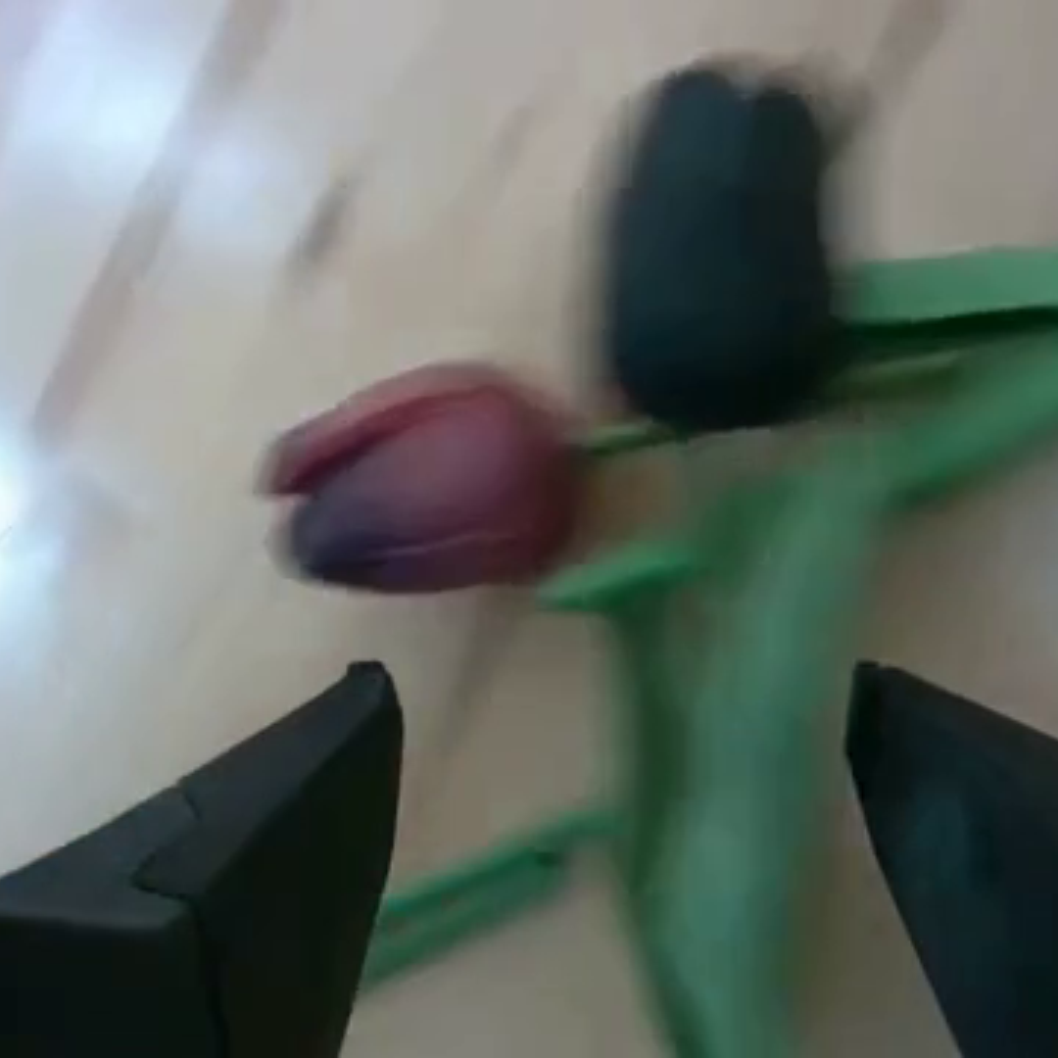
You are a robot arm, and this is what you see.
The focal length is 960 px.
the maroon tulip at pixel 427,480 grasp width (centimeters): 4.3
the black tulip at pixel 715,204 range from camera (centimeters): 10.9
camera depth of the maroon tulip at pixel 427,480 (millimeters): 129
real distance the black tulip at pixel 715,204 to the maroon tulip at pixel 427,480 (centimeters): 5.1
